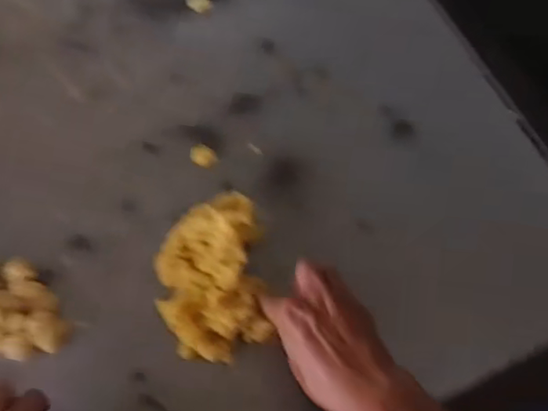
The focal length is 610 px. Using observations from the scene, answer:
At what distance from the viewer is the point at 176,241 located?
0.552 m

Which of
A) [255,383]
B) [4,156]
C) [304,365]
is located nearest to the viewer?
[304,365]

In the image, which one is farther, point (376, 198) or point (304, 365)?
point (376, 198)

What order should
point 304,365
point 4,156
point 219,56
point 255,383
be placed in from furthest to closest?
point 219,56
point 4,156
point 255,383
point 304,365

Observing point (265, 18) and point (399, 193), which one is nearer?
point (399, 193)

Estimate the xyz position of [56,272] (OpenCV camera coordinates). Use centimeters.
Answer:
(-19.9, 6.1, 55.9)

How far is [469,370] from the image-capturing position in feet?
1.689

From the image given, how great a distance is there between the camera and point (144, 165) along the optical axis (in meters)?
0.608

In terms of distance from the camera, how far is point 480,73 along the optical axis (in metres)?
0.630

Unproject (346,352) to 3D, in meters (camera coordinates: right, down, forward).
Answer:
(0.050, 0.101, 0.423)

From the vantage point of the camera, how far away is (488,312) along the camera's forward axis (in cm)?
51.7

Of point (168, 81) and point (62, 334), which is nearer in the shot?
point (62, 334)

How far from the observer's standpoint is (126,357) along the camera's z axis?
1.710 ft

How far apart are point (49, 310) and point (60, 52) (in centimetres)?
28.2

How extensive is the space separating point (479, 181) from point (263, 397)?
268 millimetres

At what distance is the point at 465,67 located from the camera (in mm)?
627

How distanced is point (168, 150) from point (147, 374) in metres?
0.219

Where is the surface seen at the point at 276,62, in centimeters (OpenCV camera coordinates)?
(0.3, -15.4, 65.9)

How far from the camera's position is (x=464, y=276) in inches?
21.25

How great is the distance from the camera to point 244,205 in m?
0.561

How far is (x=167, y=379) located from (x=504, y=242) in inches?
12.14

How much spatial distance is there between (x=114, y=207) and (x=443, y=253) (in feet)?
1.028

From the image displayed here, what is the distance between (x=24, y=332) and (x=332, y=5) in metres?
0.443
